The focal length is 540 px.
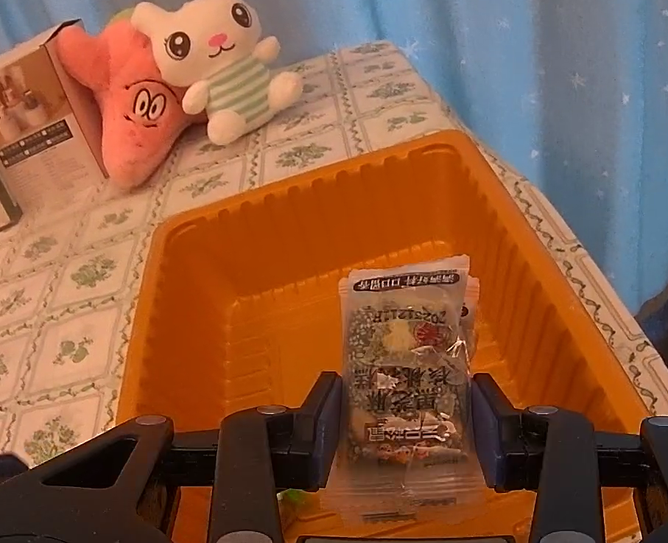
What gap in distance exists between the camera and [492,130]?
85.1cm

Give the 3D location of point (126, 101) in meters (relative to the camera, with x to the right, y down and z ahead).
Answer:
(-0.239, -0.188, 0.575)

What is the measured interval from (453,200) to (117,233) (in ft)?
1.092

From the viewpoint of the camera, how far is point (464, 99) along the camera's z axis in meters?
0.820

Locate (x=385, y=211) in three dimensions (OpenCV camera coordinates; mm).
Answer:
(34, -40, 365)

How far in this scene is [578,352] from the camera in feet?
0.657

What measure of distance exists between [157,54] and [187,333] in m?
0.352

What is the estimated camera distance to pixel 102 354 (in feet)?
1.273

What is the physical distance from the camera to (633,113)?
0.748 metres

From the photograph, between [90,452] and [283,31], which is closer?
[90,452]

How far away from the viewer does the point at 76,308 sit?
0.439m

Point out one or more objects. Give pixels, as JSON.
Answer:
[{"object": "clear grey-printed snack packet", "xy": [403, 349]}]

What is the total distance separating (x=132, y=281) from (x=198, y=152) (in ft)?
0.692

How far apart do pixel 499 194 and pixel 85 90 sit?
522 mm

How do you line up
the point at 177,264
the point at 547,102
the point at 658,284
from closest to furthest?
the point at 177,264 → the point at 547,102 → the point at 658,284

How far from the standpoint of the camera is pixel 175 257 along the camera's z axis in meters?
0.354

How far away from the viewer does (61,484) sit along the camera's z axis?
74mm

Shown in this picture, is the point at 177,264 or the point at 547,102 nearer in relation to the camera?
the point at 177,264
